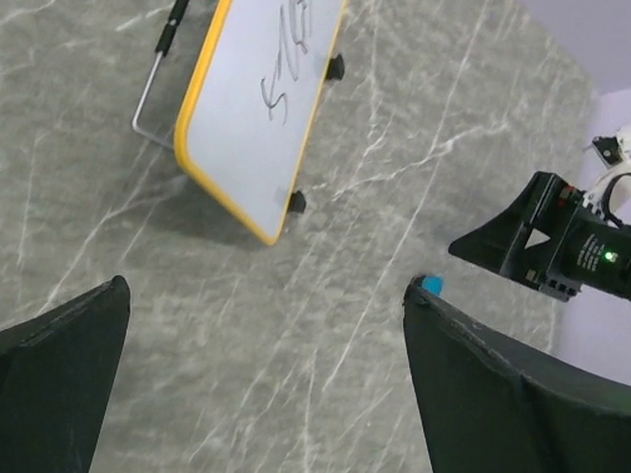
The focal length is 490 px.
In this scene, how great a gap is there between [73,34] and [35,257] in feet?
0.560

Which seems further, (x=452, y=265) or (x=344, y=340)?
(x=452, y=265)

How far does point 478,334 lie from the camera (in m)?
0.104

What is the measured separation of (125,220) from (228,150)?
0.425 feet

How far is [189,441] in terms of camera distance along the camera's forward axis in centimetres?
42.0

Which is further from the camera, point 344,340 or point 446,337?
point 344,340

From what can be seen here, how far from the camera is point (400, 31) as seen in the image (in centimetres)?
58.7

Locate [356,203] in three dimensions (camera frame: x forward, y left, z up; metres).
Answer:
(0.542, -0.044, 0.036)

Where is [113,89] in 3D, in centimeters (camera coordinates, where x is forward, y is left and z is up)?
(37.8, 16.0, 11.7)

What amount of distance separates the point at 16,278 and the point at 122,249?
0.255 ft

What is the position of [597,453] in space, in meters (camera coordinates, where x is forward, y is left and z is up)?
(0.058, -0.033, -0.025)

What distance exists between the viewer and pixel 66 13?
0.355m

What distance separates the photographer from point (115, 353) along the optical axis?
13.7 centimetres

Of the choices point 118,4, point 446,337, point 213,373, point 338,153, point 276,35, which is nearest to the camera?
point 446,337

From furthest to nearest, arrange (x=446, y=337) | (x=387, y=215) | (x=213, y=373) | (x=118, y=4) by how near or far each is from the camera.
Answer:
(x=387, y=215) > (x=213, y=373) > (x=118, y=4) > (x=446, y=337)

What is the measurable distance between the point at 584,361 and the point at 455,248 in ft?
1.610

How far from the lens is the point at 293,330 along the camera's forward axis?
48.9 cm

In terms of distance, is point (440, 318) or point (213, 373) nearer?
point (440, 318)

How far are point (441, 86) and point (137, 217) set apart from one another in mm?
431

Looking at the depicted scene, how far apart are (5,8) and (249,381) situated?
36.0cm

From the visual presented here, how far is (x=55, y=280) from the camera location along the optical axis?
0.352 meters

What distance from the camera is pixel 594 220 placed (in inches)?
17.93

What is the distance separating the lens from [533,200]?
1.462 feet
